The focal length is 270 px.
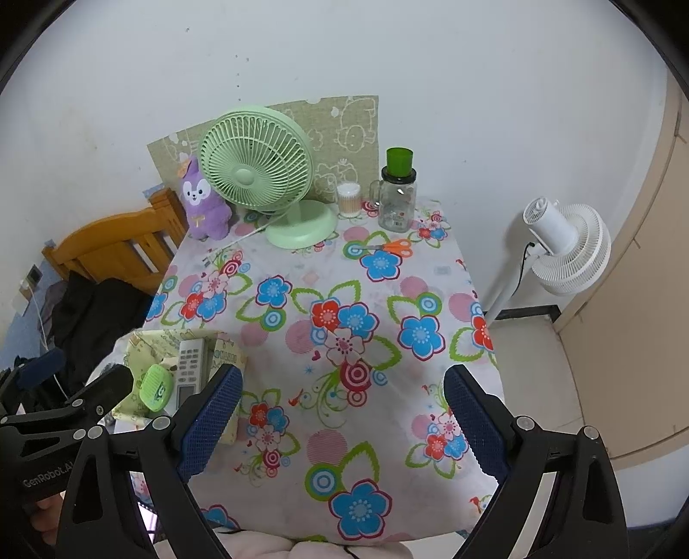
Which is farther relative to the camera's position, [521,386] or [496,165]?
[521,386]

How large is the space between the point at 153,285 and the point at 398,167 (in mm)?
986

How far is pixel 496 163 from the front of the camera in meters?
0.560

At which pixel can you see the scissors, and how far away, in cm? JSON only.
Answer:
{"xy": [396, 247], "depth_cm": 55.3}

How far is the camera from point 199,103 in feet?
1.402

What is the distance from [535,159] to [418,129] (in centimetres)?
36.7

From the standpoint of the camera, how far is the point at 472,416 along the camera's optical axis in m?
0.084

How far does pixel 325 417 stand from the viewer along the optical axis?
0.356m

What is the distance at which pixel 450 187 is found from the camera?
637 millimetres

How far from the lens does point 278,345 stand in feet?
1.428

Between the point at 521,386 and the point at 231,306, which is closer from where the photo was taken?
the point at 231,306

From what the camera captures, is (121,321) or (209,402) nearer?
(209,402)

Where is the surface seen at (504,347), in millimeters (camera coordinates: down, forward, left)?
(267, 1133, -813)

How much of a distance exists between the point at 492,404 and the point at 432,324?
37.0cm

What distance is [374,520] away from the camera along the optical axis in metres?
0.256

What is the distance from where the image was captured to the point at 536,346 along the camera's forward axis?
1101mm

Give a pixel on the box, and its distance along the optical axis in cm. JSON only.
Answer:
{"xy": [142, 344], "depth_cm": 36.5}

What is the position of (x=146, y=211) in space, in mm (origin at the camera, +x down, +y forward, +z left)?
(-245, 599, 580)

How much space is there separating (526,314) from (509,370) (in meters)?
0.339
